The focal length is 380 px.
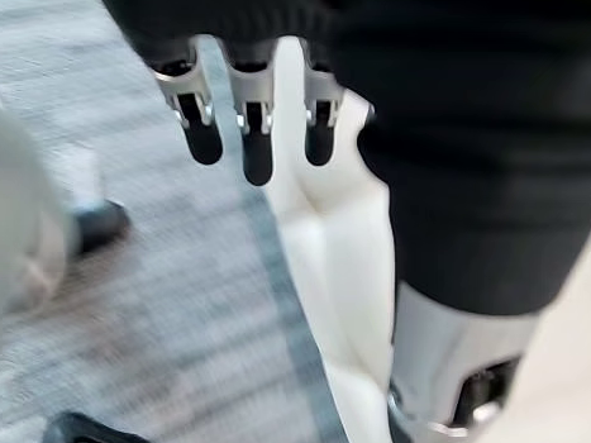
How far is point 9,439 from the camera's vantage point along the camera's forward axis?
1.646 ft

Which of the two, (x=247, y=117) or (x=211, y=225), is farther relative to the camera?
(x=211, y=225)

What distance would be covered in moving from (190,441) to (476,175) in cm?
63.0

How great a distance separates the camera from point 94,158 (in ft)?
1.959

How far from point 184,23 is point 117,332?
580mm

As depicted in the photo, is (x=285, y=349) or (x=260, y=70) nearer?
(x=260, y=70)

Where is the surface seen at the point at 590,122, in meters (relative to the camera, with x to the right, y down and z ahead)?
(0.037, -0.013, 0.050)

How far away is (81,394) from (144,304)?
146 millimetres

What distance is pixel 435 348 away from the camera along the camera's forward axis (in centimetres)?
7.0

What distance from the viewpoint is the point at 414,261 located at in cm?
6.6

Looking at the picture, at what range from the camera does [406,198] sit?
2.46 inches

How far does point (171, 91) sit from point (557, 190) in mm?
129

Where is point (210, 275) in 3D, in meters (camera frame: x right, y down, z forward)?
(-0.136, 0.087, 0.610)

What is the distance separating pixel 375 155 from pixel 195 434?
2.025 ft

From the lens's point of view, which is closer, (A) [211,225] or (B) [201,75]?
(B) [201,75]

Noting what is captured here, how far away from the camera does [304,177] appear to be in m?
0.422

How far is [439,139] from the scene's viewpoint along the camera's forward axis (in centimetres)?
5.7

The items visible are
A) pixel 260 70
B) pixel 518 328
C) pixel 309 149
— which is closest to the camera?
pixel 518 328

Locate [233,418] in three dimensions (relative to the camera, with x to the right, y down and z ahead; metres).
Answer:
(-0.096, 0.305, 0.579)

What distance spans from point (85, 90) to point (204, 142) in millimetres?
561

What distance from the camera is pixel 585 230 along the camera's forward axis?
5.7 centimetres

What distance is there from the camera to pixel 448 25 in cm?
5.1

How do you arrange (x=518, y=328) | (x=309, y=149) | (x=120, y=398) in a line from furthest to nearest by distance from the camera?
(x=120, y=398), (x=309, y=149), (x=518, y=328)
